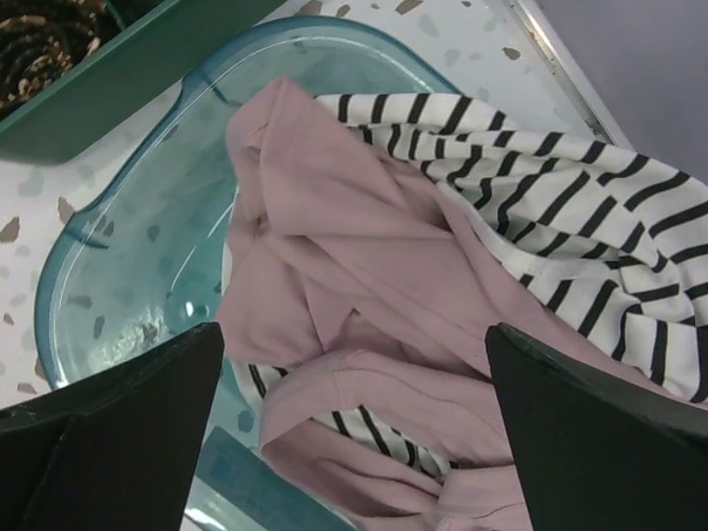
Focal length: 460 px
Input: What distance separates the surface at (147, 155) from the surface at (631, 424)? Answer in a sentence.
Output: It's about 22.8 centimetres.
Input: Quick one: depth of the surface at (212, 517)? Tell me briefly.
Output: Close to 23.3 centimetres.
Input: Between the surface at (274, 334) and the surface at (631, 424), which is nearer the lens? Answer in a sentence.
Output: It looks like the surface at (631, 424) is nearer.
